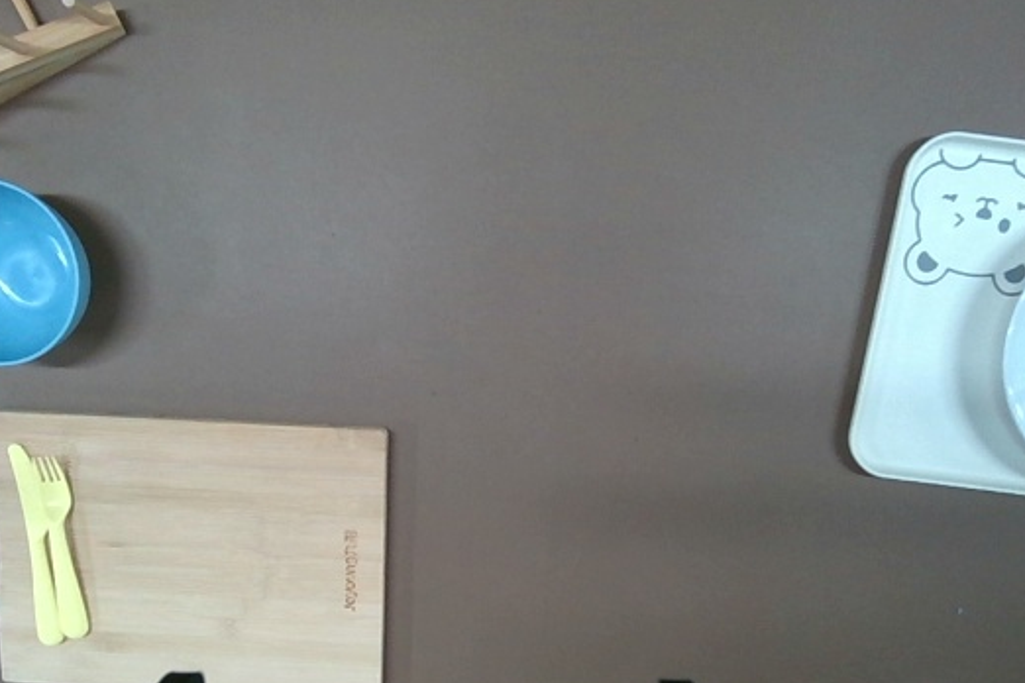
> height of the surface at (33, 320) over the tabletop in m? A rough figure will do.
0.02
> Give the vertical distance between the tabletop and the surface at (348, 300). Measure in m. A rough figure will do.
0.00
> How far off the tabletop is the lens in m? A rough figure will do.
0.61
